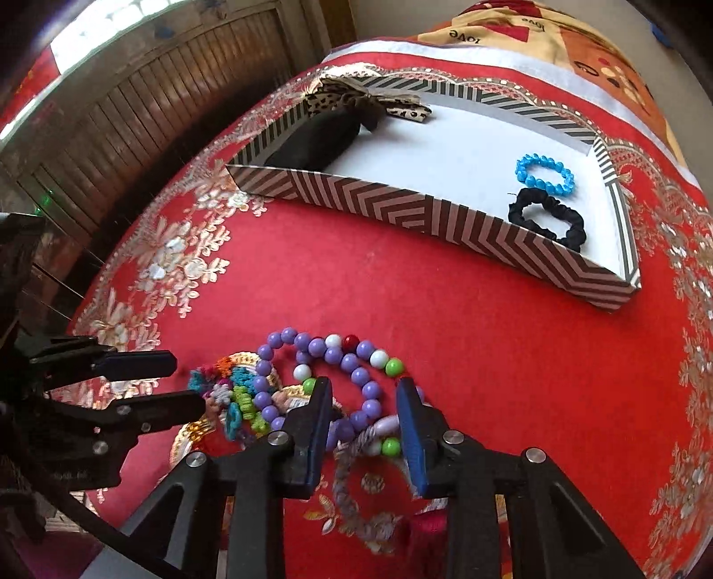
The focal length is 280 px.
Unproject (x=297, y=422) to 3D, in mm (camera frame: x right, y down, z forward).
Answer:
(-21, 37, 89)

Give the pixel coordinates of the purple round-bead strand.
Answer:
(317, 347)

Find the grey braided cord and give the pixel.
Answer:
(357, 450)

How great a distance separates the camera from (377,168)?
0.689 ft

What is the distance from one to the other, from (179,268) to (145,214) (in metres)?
0.167

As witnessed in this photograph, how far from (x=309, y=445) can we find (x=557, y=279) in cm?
16.3

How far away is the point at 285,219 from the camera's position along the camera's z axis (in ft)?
0.662

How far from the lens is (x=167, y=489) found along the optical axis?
0.049 meters

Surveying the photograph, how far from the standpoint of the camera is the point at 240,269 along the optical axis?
0.618ft

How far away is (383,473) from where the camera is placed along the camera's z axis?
4.75 inches

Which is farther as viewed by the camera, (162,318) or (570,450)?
(162,318)

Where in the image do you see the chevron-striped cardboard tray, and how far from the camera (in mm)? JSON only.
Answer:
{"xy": [401, 209], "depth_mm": 160}

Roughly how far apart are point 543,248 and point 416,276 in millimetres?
79

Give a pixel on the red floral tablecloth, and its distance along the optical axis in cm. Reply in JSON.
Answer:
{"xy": [490, 356], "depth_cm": 13.6}

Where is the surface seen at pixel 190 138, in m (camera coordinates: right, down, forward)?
(-0.323, -0.340, 0.372)

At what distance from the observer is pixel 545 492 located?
50mm

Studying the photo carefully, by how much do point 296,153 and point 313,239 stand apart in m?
0.080

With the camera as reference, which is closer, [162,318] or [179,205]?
[162,318]

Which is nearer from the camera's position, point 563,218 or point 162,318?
point 563,218

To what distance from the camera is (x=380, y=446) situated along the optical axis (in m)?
0.121

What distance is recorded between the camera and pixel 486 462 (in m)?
0.065
